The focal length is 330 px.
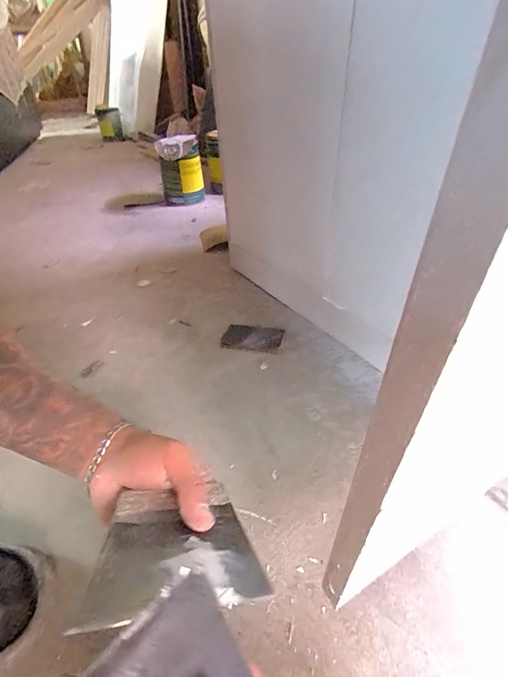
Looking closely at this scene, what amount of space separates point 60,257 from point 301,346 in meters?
0.781

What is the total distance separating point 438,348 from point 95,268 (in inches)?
38.04

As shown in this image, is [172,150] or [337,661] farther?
[172,150]

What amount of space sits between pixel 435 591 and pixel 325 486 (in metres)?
0.139

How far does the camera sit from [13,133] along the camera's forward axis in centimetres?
206.8

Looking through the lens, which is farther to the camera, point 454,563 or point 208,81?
point 208,81

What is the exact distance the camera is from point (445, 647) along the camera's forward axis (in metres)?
0.296

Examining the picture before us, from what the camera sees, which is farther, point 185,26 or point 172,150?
point 185,26

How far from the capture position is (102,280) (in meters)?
0.852

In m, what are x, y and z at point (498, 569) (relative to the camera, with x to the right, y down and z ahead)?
(0.254, 0.240, 0.345)

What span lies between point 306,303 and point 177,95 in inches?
91.21

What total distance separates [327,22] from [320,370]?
0.429m

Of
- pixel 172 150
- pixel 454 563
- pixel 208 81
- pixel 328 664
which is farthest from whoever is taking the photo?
pixel 208 81

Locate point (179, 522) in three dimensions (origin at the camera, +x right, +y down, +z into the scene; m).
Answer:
(-0.055, 0.136, 0.245)

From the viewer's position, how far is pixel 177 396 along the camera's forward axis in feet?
1.735

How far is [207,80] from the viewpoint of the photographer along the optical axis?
6.320ft

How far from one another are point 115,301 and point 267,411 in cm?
47.9

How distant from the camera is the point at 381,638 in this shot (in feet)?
0.994

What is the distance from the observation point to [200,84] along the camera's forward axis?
6.644 feet

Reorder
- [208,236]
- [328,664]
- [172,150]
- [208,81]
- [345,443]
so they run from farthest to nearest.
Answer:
[208,81] > [172,150] > [208,236] > [345,443] > [328,664]

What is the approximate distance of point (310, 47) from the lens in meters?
0.327

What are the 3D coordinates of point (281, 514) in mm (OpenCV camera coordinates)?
(33, 206, 388)

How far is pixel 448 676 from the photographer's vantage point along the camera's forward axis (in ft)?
0.924
